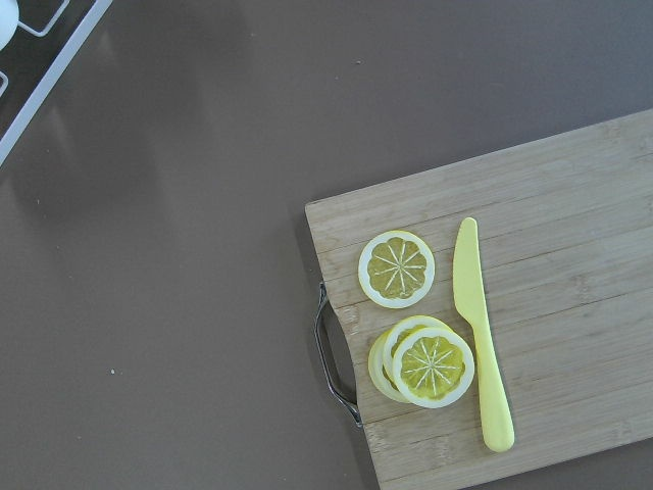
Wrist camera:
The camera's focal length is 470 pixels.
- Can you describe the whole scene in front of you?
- A light board with a handle on one edge rests at an angle on a plain grey-brown surface, with some round lemon slices and a knife lying on it. Most of the surface to the left is empty apart from a few small specks. In the top left corner, part of a rack-like object with a pale edge and white wire is visible.
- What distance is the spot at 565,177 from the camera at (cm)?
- The depth is 36.3 centimetres.
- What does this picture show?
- It shows lemon slices and a knife on a cutting board, seen from above.
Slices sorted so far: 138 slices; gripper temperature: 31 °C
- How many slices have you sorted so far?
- 138 slices so far.
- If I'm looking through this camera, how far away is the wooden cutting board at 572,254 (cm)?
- Maybe 35.9 centimetres.
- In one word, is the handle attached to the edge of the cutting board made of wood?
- Metal.
